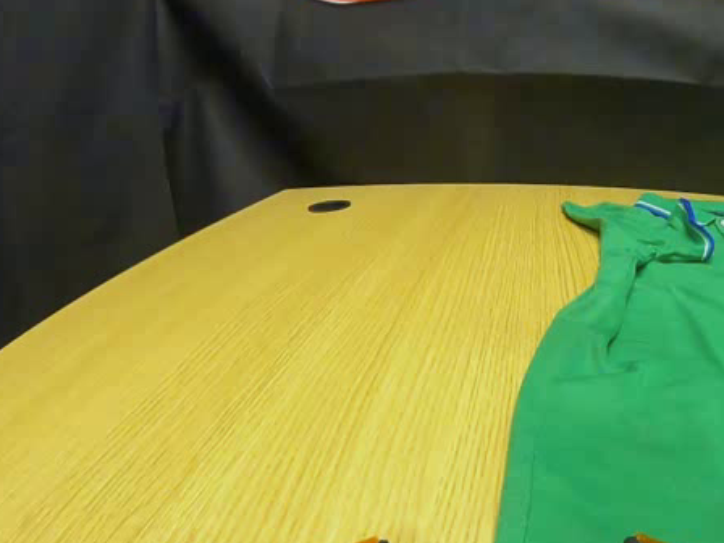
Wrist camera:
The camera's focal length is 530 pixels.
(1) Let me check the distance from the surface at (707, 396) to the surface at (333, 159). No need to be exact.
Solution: 65 cm
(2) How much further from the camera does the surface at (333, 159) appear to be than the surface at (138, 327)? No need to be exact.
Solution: 39 cm
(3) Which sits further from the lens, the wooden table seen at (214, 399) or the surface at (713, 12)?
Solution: the surface at (713, 12)
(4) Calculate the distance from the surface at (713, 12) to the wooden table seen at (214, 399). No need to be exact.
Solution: 73 cm
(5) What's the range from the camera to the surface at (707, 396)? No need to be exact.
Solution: 19 cm
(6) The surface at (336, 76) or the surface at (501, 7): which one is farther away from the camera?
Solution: the surface at (336, 76)
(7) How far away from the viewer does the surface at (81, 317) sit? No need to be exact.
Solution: 41 cm
